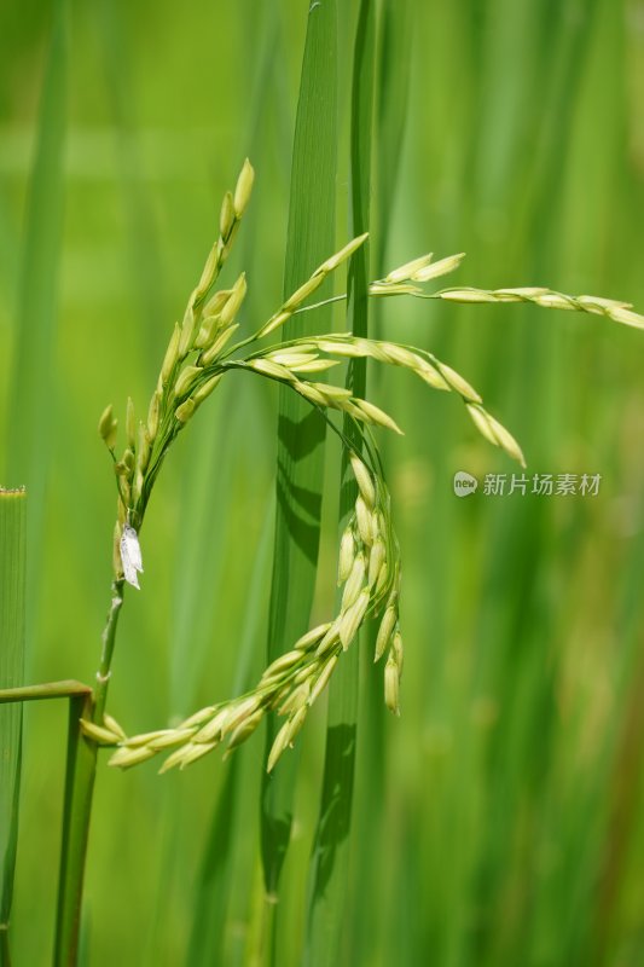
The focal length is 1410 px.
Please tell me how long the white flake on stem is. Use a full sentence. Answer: The estimate for the length of the white flake on stem is 1.1 cm.
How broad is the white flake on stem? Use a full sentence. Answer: Side to side, the width of the white flake on stem is about 0.3 cm.
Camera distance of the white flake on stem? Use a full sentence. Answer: The camera is separated from the white flake on stem by 23.5 cm.
